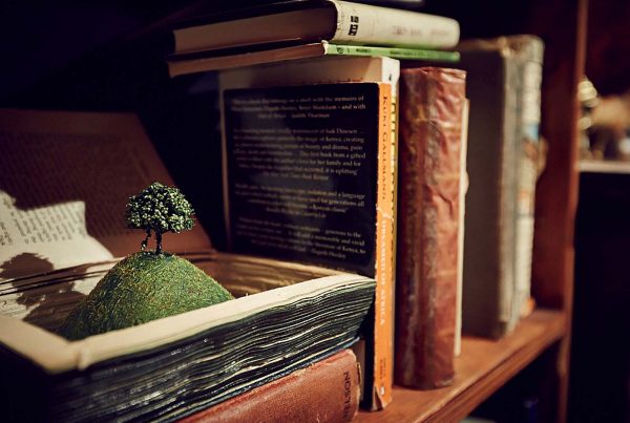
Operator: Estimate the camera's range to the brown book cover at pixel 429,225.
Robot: Around 54.8 centimetres.
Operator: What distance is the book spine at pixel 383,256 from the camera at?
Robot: Around 52.3 centimetres.
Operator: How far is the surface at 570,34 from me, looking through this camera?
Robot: Around 71.6 centimetres.
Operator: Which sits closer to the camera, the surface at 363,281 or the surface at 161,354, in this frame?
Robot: The surface at 161,354.
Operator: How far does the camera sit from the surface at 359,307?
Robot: Around 51.0 centimetres.
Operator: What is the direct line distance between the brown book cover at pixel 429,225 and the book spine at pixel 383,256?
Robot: Around 4.4 centimetres.
